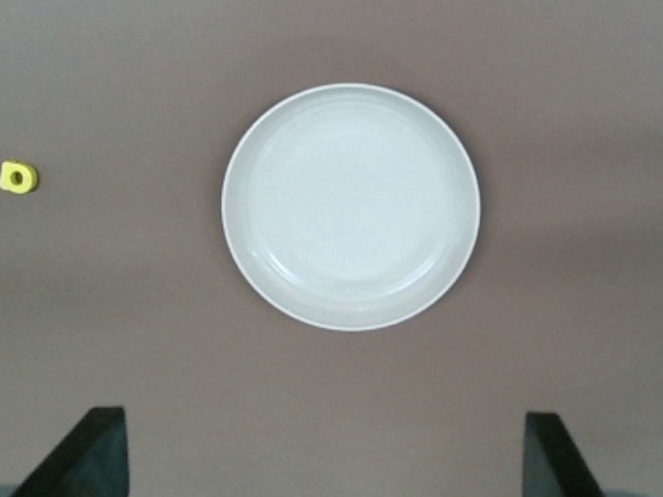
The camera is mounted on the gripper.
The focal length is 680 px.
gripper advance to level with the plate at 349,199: 377 mm
